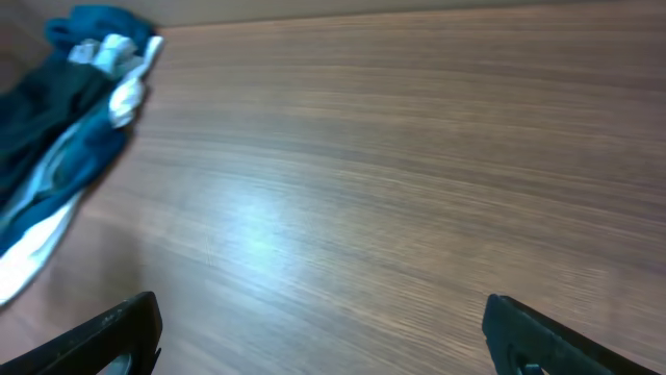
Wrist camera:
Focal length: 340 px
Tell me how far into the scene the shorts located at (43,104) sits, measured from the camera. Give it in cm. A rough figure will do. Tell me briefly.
From where the picture was taken, the shorts located at (43,104) is about 58 cm away.
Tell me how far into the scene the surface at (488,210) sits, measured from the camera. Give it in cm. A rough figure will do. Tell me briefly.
From where the picture was taken, the surface at (488,210) is about 30 cm away.
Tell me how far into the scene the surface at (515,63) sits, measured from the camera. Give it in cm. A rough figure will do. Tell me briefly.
From where the picture was taken, the surface at (515,63) is about 35 cm away.
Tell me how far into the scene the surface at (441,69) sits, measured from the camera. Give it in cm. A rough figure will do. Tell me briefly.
From where the picture was taken, the surface at (441,69) is about 38 cm away.
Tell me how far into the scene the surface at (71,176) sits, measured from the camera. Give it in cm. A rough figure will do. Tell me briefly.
From where the picture was taken, the surface at (71,176) is about 49 cm away.
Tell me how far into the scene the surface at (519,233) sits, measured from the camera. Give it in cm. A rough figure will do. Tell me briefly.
From where the picture was taken, the surface at (519,233) is about 28 cm away.
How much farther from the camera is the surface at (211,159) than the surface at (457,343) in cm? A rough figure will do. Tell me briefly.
With the surface at (457,343) set to zero depth, the surface at (211,159) sits at 18 cm.
